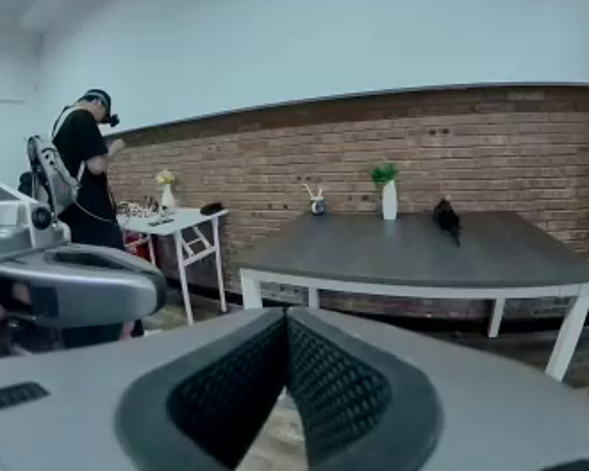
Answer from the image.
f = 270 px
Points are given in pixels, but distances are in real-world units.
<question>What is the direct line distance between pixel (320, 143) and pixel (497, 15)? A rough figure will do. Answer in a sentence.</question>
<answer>The actual distance between pixel (320, 143) and pixel (497, 15) is close to 123 centimetres.</answer>
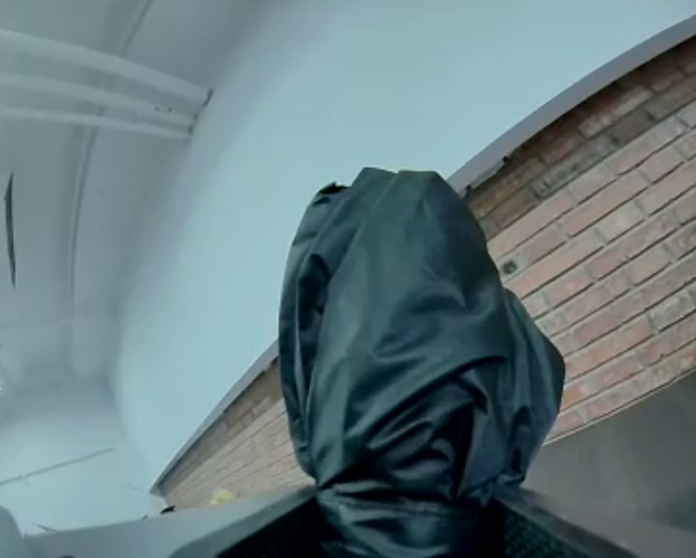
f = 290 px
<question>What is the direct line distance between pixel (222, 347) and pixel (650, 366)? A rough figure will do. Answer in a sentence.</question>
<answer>The actual distance between pixel (222, 347) and pixel (650, 366) is close to 150 centimetres.</answer>
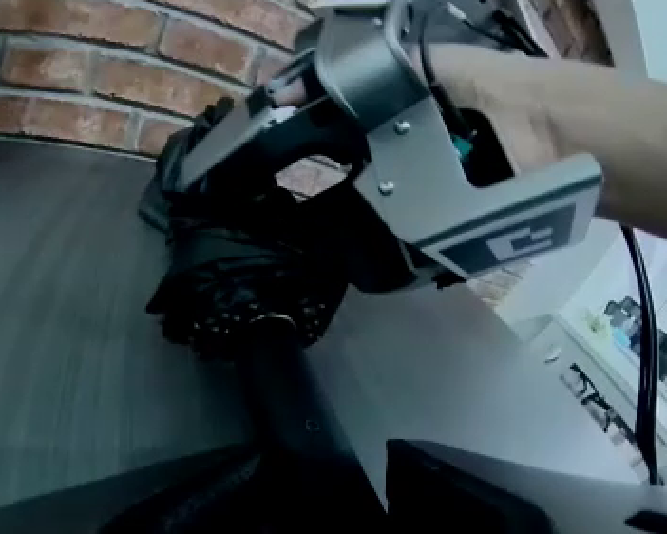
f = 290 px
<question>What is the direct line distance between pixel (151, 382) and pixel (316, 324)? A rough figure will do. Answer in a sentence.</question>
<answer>The actual distance between pixel (151, 382) and pixel (316, 324) is close to 9 centimetres.</answer>
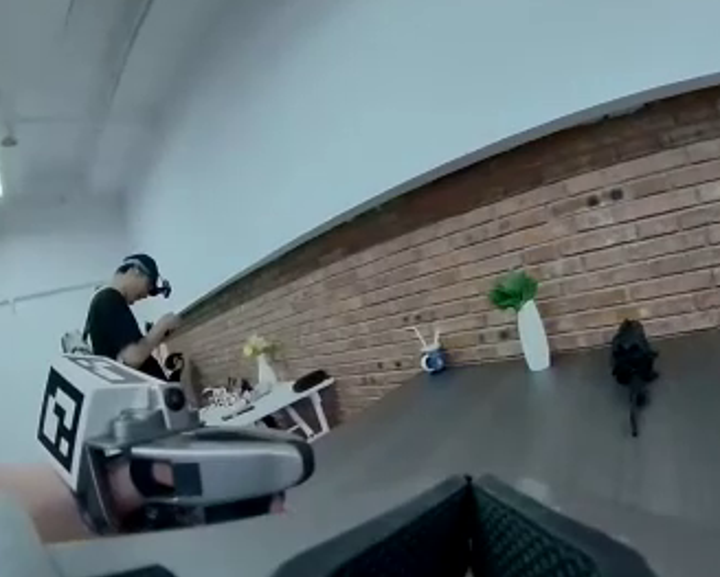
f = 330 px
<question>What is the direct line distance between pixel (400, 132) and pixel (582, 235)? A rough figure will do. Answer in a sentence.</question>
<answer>The actual distance between pixel (400, 132) and pixel (582, 235) is close to 69 centimetres.</answer>
